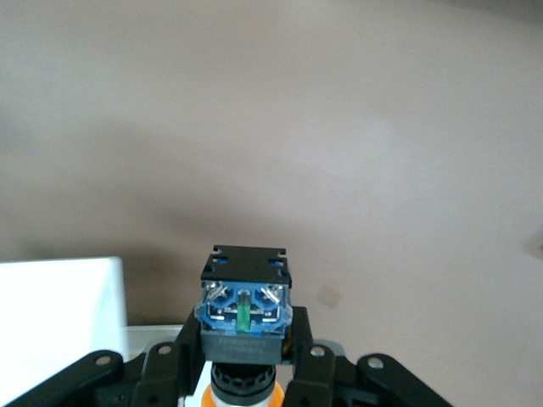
please estimate depth for point (99, 323)
I need it in centimetres. Roughly is fine.
26

Which one is deeper in the image, point (250, 248) or point (253, 184)?
point (253, 184)

From this vantage point, how far off is point (450, 355)? I need it in centimetres. Roughly is fine.
44

depth of point (301, 117)
I need it in centimetres. Roughly is fine.
44

quick q: point (355, 342) under 94 centimetres from the cam? Reply YES or NO.
YES

